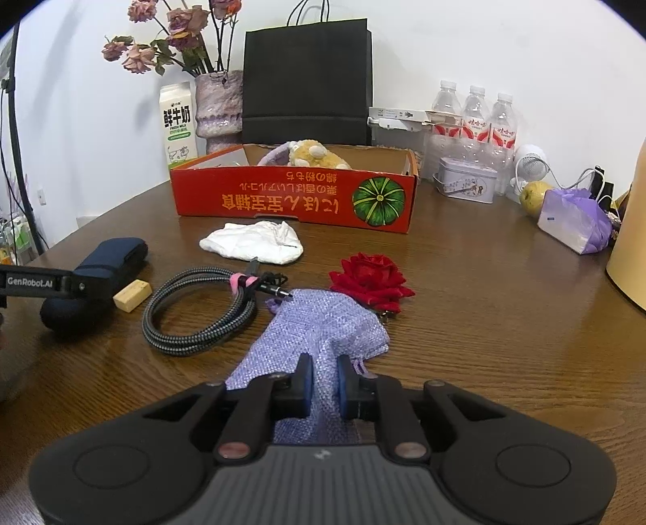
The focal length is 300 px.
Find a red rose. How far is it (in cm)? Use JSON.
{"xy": [371, 279], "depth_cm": 20.1}
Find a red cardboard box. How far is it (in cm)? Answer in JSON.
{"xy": [373, 196], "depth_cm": 31.8}
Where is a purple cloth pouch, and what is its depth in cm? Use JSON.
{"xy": [570, 215], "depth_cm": 32.3}
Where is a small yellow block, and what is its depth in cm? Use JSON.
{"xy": [137, 290], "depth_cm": 22.0}
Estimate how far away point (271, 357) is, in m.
0.144
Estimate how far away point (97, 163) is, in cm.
78.8
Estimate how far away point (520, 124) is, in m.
0.467
